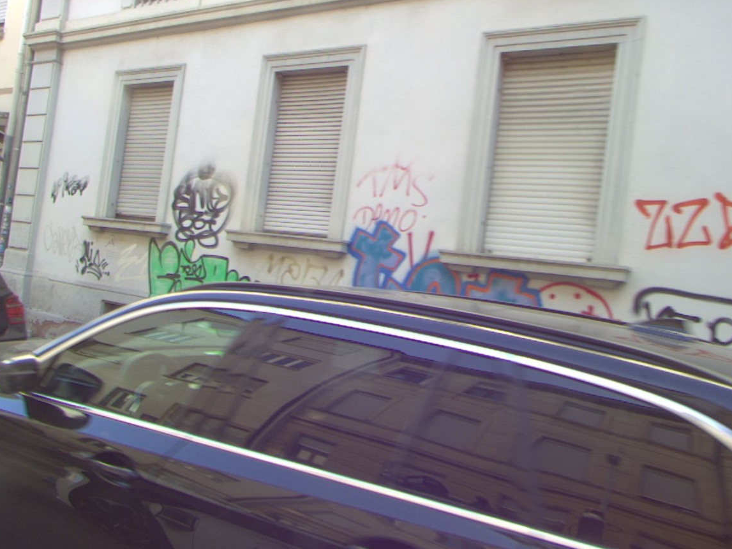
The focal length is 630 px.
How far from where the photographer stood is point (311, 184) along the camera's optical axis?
7.10 m

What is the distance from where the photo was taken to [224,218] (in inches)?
300

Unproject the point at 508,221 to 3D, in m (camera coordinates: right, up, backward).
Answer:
(1.33, 0.47, -5.85)

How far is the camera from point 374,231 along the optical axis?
6.45 meters

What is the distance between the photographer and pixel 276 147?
7.44 m

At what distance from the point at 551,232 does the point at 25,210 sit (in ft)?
26.2

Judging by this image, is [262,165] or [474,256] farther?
[262,165]

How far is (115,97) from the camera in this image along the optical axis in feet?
29.2

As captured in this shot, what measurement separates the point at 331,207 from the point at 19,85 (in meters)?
6.51

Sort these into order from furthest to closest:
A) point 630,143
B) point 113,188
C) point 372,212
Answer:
1. point 113,188
2. point 372,212
3. point 630,143

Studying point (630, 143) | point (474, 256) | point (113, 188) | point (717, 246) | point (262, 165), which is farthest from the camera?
point (113, 188)

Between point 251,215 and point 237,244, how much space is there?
369mm

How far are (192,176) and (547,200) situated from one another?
14.7 ft

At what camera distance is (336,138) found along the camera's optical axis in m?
7.02

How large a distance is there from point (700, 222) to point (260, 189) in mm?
4599

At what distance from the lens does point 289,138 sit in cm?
733

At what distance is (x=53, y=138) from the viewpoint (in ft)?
31.8

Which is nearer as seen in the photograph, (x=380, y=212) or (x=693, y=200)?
(x=693, y=200)

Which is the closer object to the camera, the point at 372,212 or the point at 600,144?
the point at 600,144

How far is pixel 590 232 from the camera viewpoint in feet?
17.9

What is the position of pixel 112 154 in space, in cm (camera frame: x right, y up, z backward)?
(-353, 161, -886)

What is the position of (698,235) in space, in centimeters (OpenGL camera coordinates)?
(260, 29, -487)

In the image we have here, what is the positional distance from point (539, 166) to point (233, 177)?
3652 millimetres
